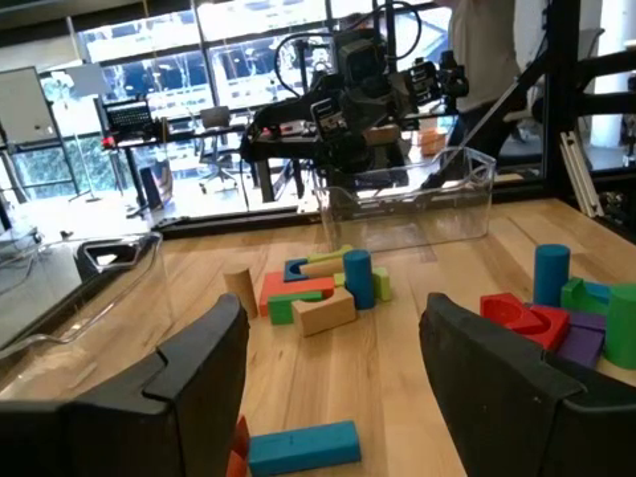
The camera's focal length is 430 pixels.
- Please estimate how far the blocks @ (316,292) lies ahead of the gripper tips along its pointing axis. Report lengths in centimeters. Format: JSON
- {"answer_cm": 29.9}
